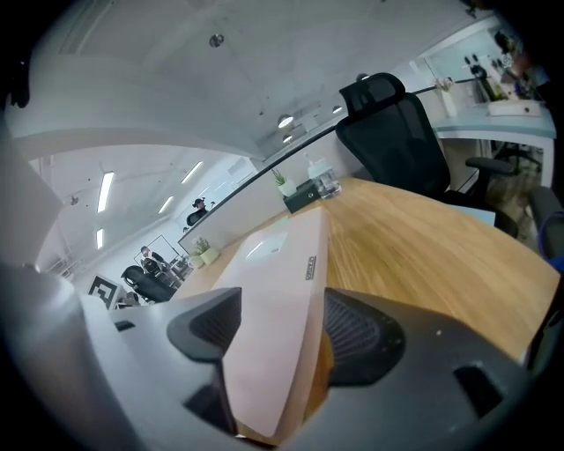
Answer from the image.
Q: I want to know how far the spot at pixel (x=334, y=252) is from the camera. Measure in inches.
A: I'd say 10.0 inches.
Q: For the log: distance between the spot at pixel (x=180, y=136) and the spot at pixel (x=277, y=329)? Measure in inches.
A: About 86.2 inches, straight-line.
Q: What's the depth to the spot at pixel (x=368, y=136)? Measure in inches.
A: Somewhere near 18.9 inches.
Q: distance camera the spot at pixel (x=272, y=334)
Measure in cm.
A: The camera is 10.2 centimeters from the spot at pixel (x=272, y=334).
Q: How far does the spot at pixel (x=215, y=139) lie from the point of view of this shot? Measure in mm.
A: Roughly 2198 millimeters from the viewpoint.
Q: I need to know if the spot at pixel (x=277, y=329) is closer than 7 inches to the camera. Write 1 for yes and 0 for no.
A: 1
